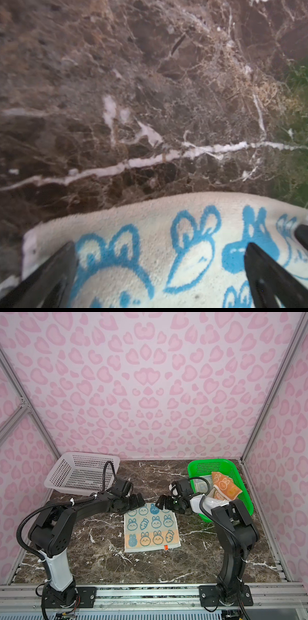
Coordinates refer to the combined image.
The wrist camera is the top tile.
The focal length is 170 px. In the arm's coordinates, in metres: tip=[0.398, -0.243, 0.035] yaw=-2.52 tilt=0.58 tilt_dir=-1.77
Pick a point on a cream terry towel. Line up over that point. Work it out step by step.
Cream terry towel: at (185, 210)
Going straight down, the gripper lands at: (143, 234)
Offset right in the picture ≈ 0.033 m
Offset up in the picture ≈ 0.008 m
Picture right, in the arm's axes = (cos(yaw), sin(yaw)) = (cos(-2.52), sin(-2.52)) = (-0.813, -0.582)
Picture up, in the arm's axes = (-sin(yaw), cos(yaw)) = (0.582, -0.813)
Move = offset right × picture right + offset up × picture up = 0.033 × (-0.813, -0.582) + 0.008 × (0.582, -0.813) = (-0.022, -0.026) m
New position = tip + move = (0.398, -0.243) + (-0.022, -0.026) = (0.376, -0.269) m
Distance to move = √((-0.022)² + (-0.026)²) = 0.034 m
Already lined up (within 0.02 m)? 0.034 ≥ 0.02, so no
